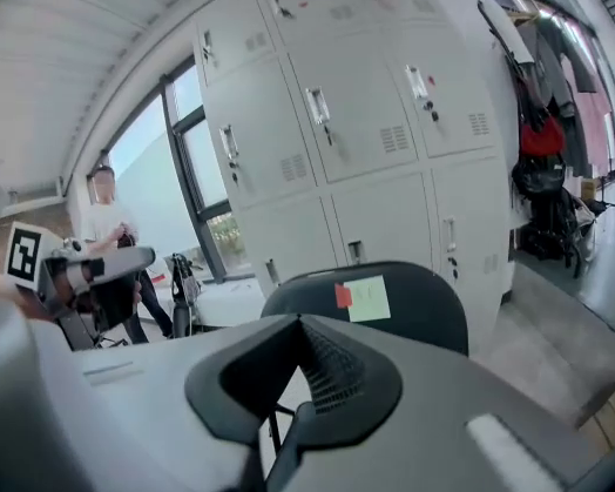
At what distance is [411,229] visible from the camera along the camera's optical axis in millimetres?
467

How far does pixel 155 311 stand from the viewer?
1.284 m

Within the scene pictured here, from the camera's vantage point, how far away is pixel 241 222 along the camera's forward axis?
0.547 metres

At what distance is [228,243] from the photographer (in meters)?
1.546

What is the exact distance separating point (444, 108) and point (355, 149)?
0.965 ft

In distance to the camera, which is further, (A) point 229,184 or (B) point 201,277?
(B) point 201,277

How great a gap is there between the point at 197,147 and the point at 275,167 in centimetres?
131.7

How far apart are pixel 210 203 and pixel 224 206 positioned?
0.165m

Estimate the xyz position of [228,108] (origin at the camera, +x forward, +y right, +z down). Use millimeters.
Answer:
(427, -246, -425)

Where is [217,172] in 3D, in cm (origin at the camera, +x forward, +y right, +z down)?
(129.5, -75.0, -60.9)

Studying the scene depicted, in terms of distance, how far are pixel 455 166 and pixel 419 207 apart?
0.164 meters

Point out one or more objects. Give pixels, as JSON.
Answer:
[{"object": "pale yellow sticker", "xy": [369, 300]}]

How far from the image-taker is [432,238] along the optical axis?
464 millimetres

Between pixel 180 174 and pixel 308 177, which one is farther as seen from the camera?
pixel 180 174

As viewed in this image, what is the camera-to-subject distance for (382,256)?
1.665 ft

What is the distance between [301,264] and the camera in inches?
22.05

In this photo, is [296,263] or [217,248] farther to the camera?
[217,248]

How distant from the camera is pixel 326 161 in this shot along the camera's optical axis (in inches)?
17.54
